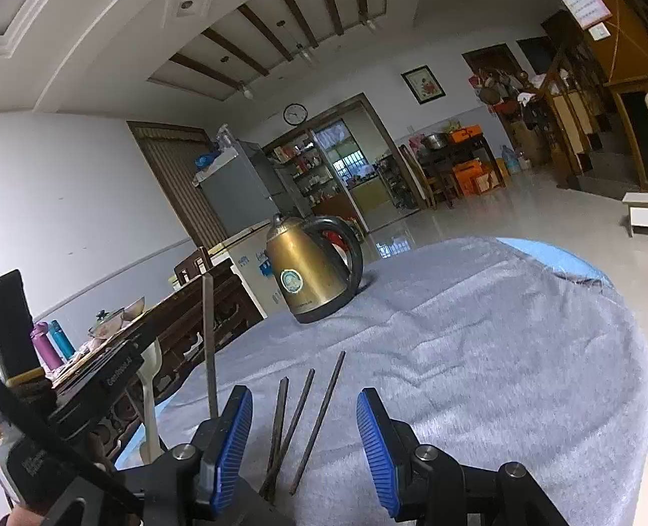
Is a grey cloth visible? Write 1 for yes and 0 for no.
1
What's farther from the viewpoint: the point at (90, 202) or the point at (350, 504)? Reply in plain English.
Probably the point at (90, 202).
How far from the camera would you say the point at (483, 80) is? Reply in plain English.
Its depth is about 3.81m.
